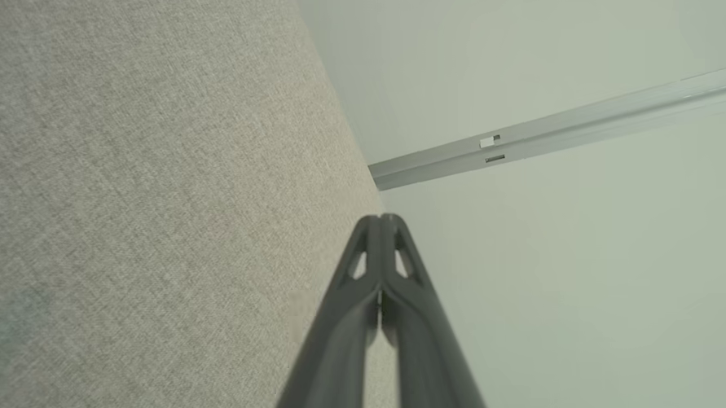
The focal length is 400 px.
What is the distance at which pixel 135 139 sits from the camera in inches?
6.64

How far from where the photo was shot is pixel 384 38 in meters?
0.65

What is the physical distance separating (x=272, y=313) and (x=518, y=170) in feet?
1.99

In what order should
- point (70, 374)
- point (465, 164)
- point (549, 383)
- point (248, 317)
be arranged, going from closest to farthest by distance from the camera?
point (70, 374) < point (248, 317) < point (465, 164) < point (549, 383)

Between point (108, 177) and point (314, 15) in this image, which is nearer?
point (108, 177)

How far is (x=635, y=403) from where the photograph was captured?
94.7 cm

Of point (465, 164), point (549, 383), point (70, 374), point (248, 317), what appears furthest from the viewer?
point (549, 383)

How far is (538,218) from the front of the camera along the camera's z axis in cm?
75.4

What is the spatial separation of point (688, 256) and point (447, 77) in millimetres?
554

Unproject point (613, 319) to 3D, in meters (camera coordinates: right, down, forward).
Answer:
(0.533, 0.247, 0.831)

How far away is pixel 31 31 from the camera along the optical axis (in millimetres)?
139

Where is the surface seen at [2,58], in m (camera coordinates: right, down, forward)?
(-0.121, -0.049, 0.130)

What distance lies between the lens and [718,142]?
23.55 inches

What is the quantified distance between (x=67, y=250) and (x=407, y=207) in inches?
28.53

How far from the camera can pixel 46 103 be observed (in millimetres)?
139

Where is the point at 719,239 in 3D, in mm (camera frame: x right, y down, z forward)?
(631, 62, 681)

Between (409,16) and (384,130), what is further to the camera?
(384,130)

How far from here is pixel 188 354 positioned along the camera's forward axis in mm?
170

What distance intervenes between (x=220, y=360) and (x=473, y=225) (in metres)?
0.69

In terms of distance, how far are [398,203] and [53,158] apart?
0.72 m

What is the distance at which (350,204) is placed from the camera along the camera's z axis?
1.157 ft

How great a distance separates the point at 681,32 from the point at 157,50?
0.66 m

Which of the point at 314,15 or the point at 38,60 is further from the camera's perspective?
the point at 314,15
